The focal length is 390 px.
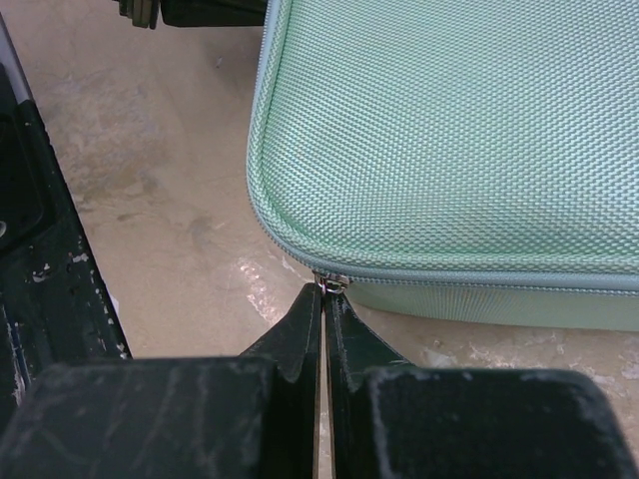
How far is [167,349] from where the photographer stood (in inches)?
8.70

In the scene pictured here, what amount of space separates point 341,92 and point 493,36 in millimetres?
50

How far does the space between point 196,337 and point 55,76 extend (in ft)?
0.892

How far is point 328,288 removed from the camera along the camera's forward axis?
12.8 cm

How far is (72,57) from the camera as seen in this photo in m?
0.330

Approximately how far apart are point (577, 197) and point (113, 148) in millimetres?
292

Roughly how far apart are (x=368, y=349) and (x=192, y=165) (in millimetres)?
216

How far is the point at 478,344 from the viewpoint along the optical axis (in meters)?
0.184

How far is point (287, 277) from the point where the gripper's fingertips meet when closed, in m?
0.072

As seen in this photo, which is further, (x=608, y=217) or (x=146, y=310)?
(x=146, y=310)

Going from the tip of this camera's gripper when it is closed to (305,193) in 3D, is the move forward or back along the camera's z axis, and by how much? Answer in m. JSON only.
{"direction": "back", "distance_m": 0.031}

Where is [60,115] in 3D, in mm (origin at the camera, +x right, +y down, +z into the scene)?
(-213, -104, 309)

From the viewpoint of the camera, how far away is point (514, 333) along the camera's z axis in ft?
0.598

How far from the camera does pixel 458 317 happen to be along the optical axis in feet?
0.603

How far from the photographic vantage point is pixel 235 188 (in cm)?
24.7

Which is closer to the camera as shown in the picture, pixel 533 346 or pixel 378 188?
pixel 378 188

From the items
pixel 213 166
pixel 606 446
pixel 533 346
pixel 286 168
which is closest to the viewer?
pixel 606 446

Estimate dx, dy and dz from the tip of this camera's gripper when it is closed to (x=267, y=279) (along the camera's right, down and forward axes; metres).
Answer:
(-0.033, 0.001, 0.071)

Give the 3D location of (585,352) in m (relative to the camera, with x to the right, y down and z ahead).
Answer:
(0.115, 0.048, 0.173)

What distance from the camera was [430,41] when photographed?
0.413ft

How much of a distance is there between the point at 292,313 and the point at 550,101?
3.74 inches

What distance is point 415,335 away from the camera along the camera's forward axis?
0.192 meters

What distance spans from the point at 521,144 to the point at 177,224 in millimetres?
205

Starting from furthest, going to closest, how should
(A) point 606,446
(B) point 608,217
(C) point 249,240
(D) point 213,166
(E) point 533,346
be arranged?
(D) point 213,166
(C) point 249,240
(E) point 533,346
(B) point 608,217
(A) point 606,446

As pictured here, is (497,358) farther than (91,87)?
No

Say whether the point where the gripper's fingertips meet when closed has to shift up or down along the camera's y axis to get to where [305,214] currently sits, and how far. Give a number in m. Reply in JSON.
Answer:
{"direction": "up", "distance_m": 0.027}

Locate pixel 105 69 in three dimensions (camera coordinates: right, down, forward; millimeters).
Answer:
(-180, -143, 315)
